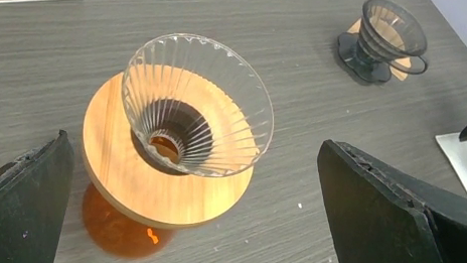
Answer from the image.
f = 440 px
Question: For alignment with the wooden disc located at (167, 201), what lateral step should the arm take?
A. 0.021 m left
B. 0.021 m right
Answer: A

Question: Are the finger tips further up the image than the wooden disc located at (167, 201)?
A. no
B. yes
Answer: B

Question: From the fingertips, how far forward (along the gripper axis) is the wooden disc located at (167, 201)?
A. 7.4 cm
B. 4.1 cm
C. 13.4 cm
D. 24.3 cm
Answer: B

